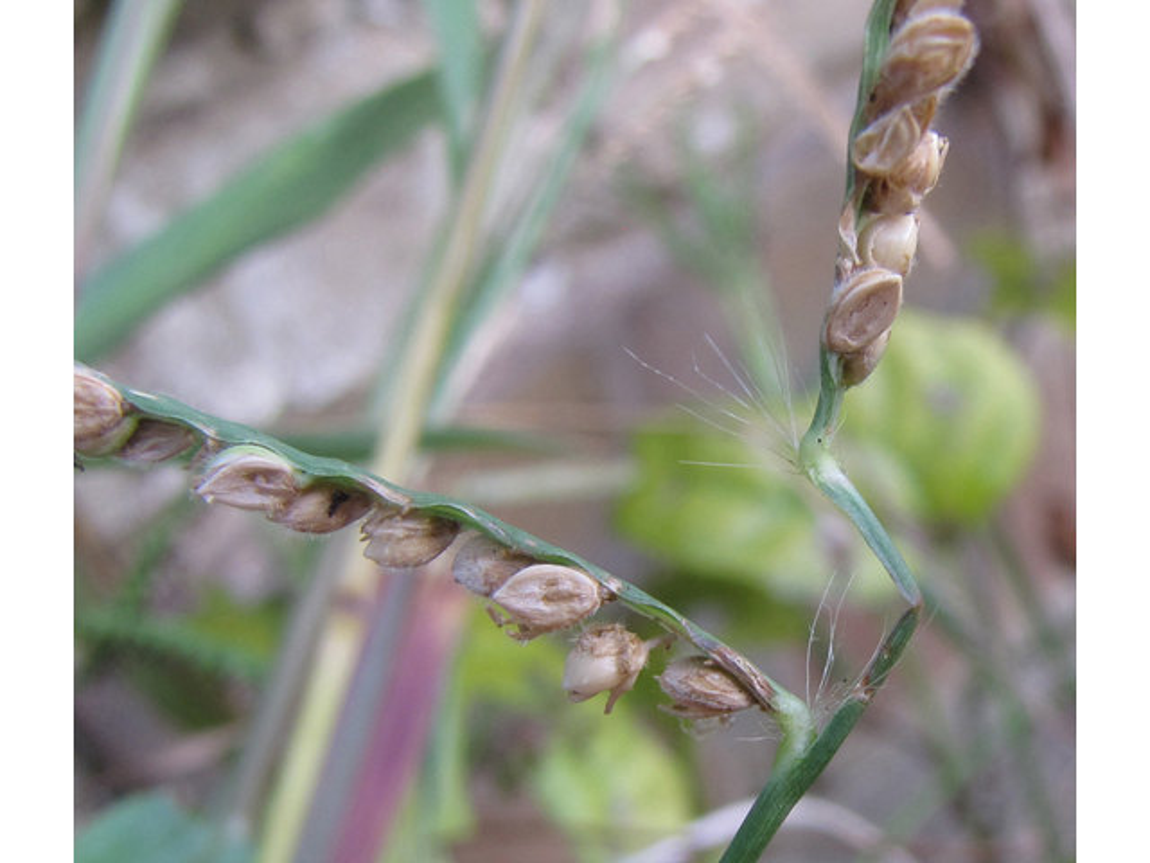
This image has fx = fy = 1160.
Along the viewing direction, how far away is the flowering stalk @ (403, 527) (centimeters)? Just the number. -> 3.1
